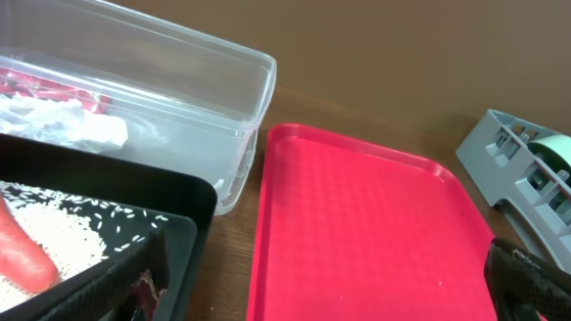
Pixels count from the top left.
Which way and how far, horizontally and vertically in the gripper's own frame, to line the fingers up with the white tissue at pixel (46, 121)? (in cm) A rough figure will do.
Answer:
Left: 23 centimeters, down: 4 centimeters.
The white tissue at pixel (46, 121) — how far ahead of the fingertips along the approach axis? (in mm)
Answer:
180 millimeters.
